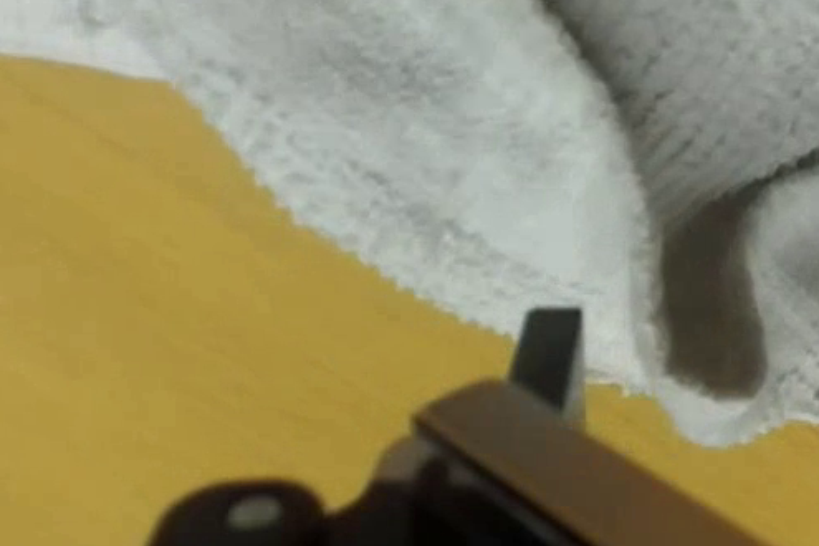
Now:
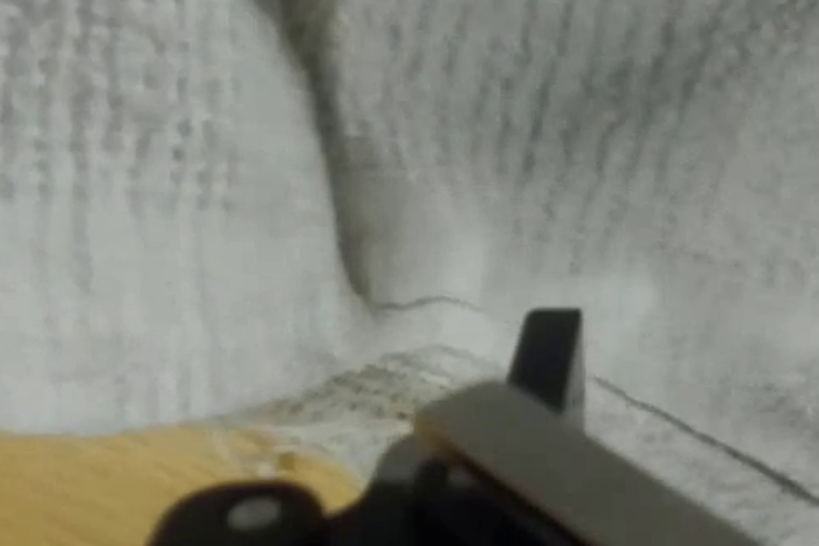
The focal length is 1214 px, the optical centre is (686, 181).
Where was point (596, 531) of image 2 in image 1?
on the gripper
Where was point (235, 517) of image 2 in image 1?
on the gripper
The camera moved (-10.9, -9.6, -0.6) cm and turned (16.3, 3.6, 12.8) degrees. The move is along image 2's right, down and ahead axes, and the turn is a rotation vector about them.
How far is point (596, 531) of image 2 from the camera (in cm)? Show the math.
Same point in image 1: it moves with the camera, so can't triangulate
Depth by eye ≈ 9.6 cm
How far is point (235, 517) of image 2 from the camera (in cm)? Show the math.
Same point in image 1: it moves with the camera, so can't triangulate
Depth by eye ≈ 10.1 cm
